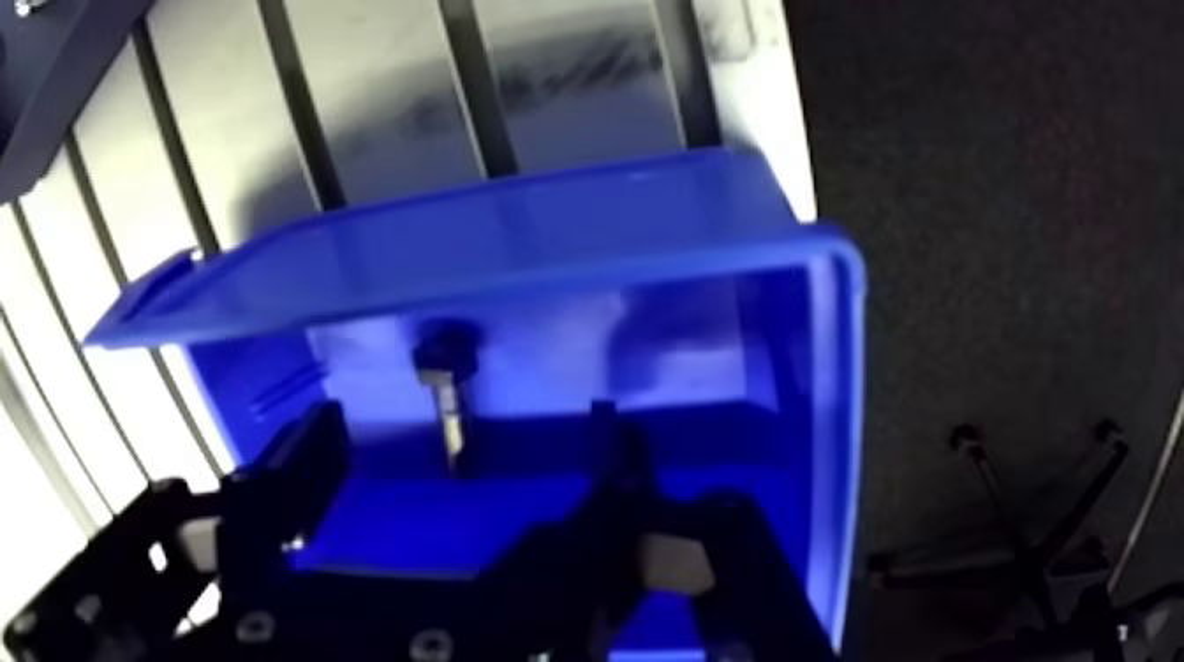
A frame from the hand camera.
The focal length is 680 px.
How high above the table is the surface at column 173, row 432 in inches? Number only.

0

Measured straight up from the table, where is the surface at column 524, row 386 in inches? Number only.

0

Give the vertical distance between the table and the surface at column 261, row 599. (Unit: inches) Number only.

4

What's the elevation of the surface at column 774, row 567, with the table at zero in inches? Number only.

3

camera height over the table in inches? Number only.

6

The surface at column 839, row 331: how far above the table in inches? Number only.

3

